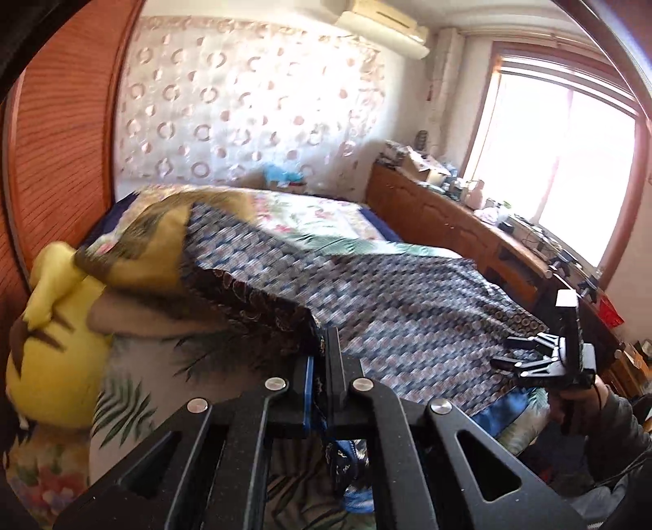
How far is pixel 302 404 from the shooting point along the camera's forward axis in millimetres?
72

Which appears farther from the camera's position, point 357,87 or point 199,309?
point 357,87

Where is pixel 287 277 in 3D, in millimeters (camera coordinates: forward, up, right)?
(309, -3, -40)

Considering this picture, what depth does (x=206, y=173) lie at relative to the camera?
69.92 inches

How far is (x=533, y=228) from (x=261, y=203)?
1745 millimetres

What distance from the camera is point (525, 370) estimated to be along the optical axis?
238mm

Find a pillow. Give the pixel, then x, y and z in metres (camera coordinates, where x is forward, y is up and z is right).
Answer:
[163, 232], at (0.272, 0.053, -0.197)

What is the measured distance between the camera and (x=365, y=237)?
120.7 cm

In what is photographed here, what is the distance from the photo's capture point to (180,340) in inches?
8.51

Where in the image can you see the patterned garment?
[408,302]

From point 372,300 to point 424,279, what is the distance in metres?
0.15

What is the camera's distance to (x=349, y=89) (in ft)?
5.58

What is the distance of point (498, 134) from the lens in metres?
1.41

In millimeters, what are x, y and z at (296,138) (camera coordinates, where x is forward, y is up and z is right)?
(1867, 1125, -199)

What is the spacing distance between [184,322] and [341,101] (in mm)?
2172

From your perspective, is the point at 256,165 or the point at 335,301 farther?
the point at 256,165

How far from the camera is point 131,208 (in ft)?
2.72

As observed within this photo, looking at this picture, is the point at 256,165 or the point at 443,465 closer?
the point at 443,465

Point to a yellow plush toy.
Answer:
(53,359)

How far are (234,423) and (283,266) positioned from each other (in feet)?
0.87
